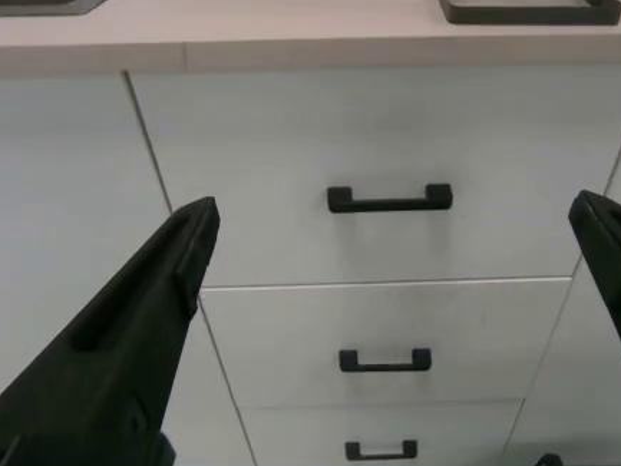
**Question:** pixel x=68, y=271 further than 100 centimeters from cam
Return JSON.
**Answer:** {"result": false}

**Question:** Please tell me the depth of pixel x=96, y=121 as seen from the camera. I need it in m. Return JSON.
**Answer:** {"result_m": 0.352}

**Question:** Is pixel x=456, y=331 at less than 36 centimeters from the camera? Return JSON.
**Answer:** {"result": false}

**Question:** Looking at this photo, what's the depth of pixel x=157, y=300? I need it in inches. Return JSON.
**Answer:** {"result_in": 3.7}

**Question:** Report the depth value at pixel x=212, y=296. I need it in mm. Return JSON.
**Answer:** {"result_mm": 463}

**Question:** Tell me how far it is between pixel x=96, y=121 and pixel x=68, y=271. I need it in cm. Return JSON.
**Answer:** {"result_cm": 16.6}

